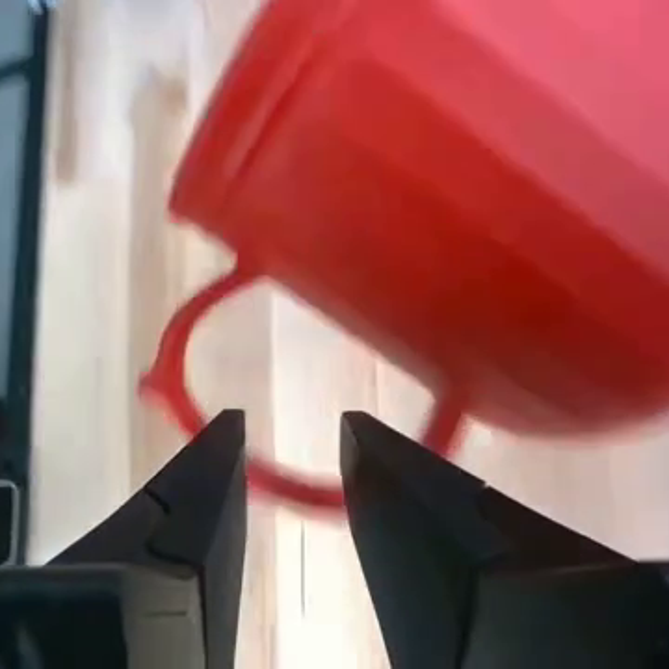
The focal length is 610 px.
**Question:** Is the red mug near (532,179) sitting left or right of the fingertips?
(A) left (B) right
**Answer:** (B) right

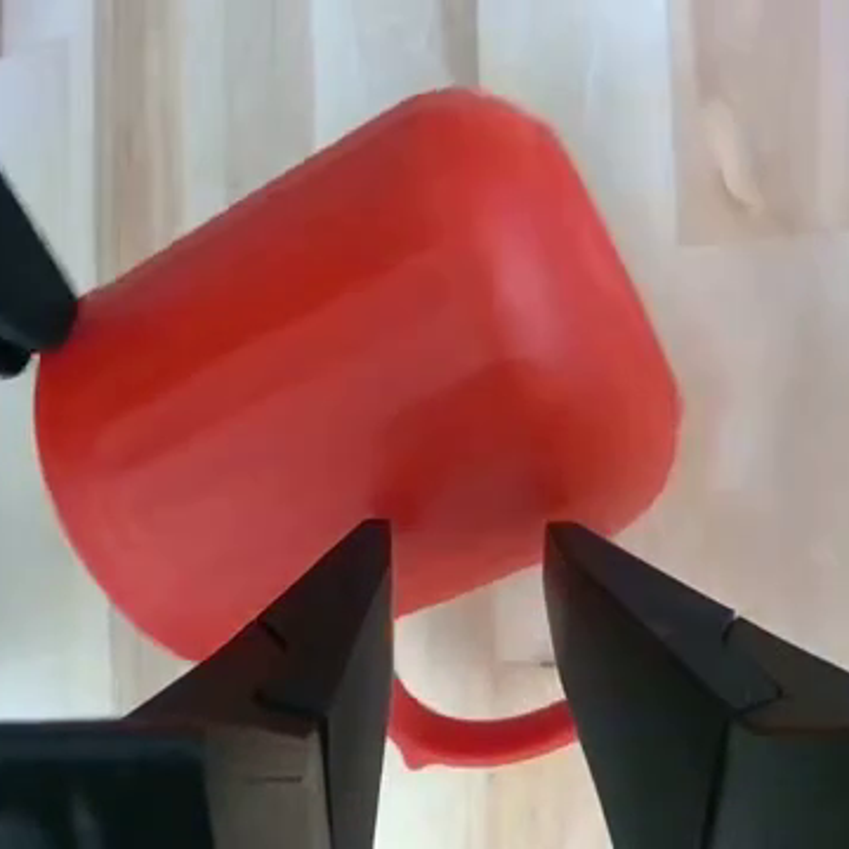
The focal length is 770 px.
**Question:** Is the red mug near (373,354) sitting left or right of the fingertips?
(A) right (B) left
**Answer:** (B) left

